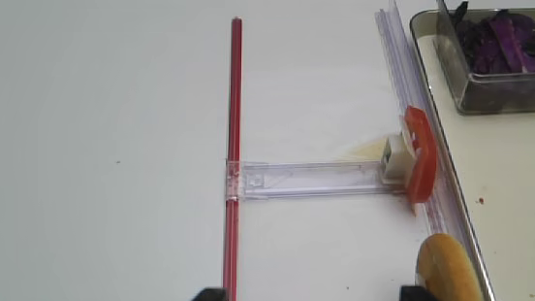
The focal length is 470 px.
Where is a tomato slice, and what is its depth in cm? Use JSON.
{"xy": [421, 184], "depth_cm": 36.2}
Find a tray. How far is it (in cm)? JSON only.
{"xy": [518, 164], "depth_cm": 42.5}
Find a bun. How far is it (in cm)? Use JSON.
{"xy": [444, 266], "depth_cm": 27.3}
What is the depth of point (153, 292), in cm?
35.1
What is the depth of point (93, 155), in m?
0.42
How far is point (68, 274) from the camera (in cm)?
35.8
